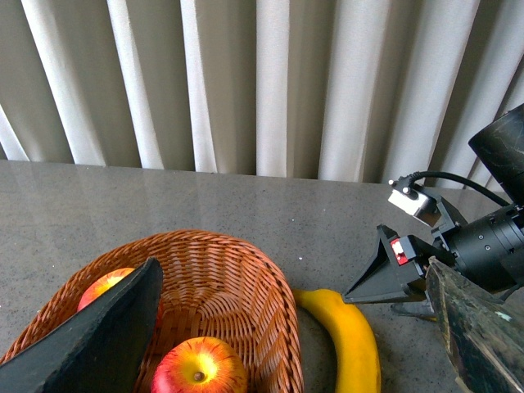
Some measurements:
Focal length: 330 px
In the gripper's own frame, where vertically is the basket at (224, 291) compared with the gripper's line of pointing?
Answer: down: 8.7 inches
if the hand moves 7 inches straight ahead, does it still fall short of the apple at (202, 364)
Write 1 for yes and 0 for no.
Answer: 0
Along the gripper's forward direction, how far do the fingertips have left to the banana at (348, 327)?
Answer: approximately 5.6 inches
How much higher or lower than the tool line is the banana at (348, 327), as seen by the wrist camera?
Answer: down: 8.1 inches
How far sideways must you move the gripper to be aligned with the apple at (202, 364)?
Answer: left: 2.1 inches
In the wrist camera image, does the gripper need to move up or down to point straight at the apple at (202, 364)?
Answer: down
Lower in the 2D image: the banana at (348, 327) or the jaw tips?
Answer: the banana at (348, 327)
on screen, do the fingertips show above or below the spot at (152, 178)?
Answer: below
